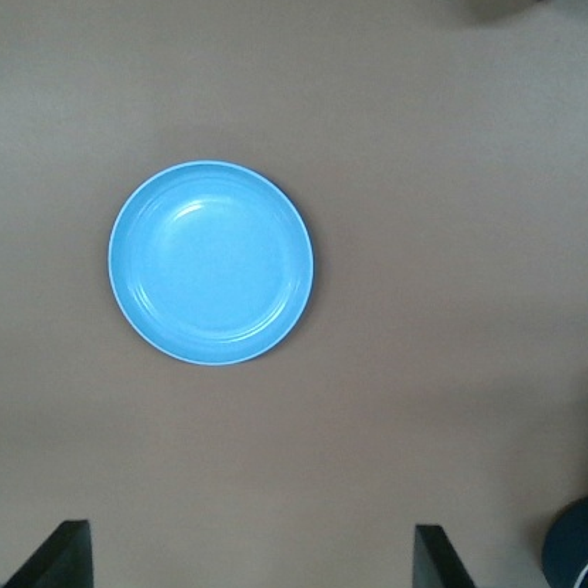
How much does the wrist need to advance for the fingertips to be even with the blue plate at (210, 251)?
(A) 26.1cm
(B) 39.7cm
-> B
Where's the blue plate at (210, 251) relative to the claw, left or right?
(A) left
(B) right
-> A
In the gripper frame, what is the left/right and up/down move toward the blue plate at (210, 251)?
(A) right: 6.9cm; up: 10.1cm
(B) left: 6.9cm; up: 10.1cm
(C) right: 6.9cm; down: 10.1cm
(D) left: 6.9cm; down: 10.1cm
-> B
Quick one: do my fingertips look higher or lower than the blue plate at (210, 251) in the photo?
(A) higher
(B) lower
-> B
